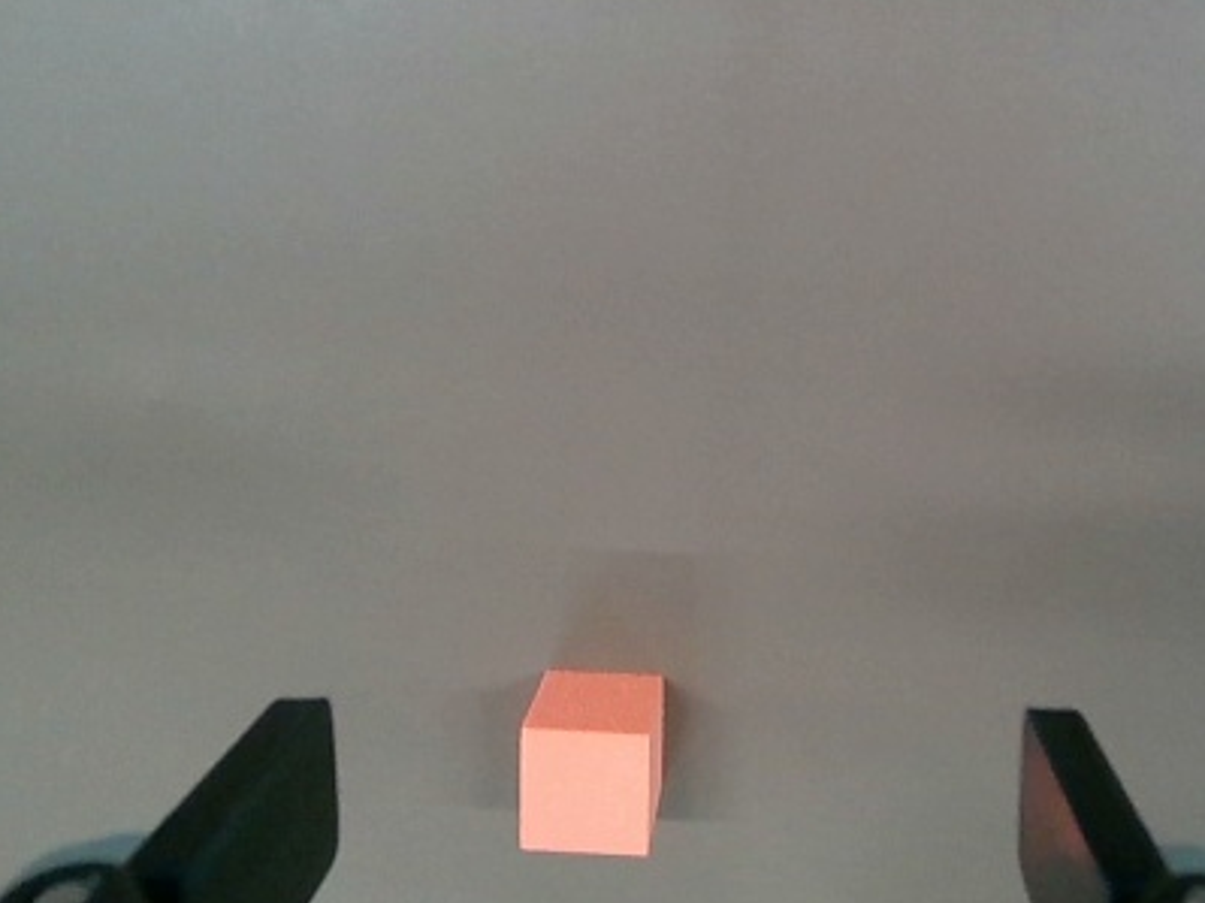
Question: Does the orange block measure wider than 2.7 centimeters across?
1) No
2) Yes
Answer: 2

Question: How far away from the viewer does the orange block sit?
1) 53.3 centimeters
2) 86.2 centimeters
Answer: 1

